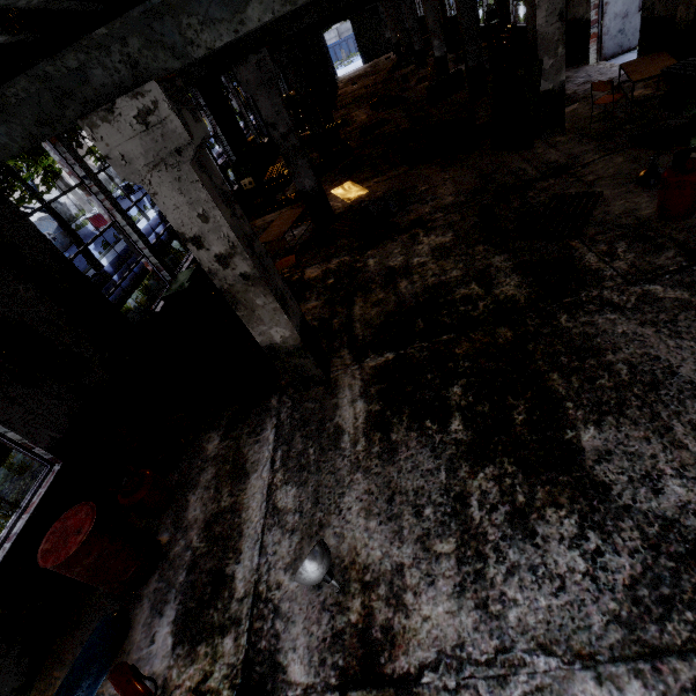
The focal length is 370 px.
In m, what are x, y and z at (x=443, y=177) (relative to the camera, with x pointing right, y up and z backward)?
(2.47, 4.39, -9.37)

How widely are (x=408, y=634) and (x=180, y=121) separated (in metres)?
4.77

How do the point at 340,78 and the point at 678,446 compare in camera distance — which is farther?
the point at 340,78

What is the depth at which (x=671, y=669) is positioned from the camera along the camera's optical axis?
2.40 metres

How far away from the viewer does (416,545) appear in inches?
139

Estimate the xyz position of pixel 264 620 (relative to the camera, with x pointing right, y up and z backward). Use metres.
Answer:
(-0.79, -2.58, -3.58)

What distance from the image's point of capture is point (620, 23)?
34.9 feet

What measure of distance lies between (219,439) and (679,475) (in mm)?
5356

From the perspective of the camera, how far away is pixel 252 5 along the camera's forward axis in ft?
9.23

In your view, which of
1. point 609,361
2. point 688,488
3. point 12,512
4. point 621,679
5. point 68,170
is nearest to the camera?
point 621,679

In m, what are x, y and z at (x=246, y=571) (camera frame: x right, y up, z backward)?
(-1.06, -2.36, -3.99)

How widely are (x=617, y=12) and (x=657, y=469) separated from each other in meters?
14.2

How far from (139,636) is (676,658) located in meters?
4.67

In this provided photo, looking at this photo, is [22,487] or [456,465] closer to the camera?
[456,465]

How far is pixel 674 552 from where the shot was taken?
2.78 metres

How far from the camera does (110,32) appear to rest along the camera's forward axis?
282 cm

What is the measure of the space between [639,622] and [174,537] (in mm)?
4693

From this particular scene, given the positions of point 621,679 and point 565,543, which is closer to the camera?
point 621,679

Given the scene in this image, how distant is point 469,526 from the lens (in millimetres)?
3450

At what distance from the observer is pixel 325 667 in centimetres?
314

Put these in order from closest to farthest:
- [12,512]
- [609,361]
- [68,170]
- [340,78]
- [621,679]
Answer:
1. [621,679]
2. [609,361]
3. [12,512]
4. [68,170]
5. [340,78]

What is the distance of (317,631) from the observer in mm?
3342

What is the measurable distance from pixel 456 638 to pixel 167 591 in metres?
3.13
